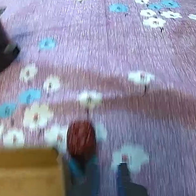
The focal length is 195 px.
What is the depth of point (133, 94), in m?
0.155
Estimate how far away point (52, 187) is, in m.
0.132
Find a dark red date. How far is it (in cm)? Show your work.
Position in the image: (80, 137)
Endpoints: (81, 119), (81, 165)
Size in the image = 165 - 119 = 46 px
Real size ≈ 3.3 cm
Distance from the camera = focal length × real size / size in the image = 195 × 3.3 / 46 = 14.0 cm
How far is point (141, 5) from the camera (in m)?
0.230
